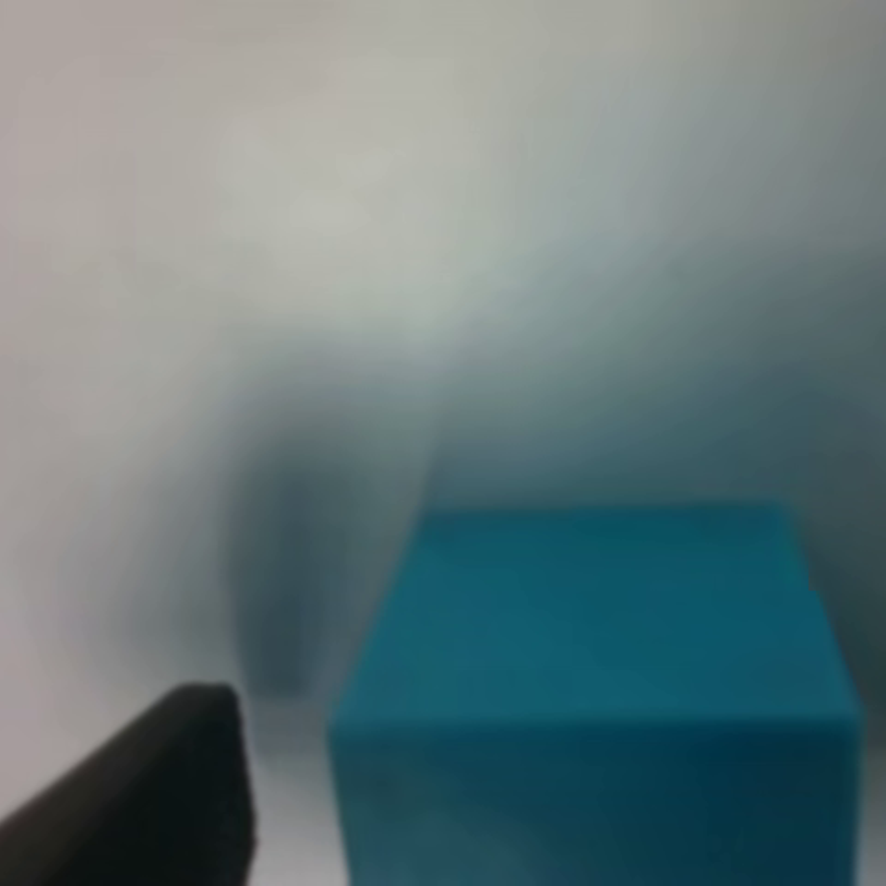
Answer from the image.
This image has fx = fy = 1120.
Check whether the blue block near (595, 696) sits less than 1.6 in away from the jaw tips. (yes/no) Yes.
